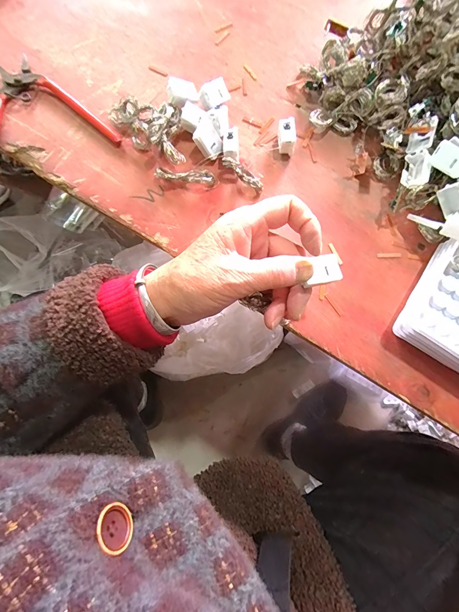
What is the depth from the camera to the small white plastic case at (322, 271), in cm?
21.0
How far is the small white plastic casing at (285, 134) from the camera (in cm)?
28.8
